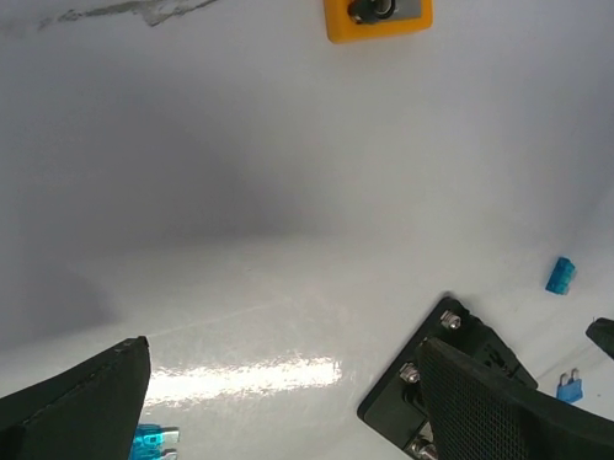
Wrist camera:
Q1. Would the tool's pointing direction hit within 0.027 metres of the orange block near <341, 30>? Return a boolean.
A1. false

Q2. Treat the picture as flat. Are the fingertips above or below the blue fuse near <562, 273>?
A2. The fingertips appear below the blue fuse near <562, 273> in the picture.

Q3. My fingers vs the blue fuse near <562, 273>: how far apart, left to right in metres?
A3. Approximately 0.154 metres to the right.

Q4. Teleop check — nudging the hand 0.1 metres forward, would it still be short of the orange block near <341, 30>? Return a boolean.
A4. false

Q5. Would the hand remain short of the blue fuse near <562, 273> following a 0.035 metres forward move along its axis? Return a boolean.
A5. true

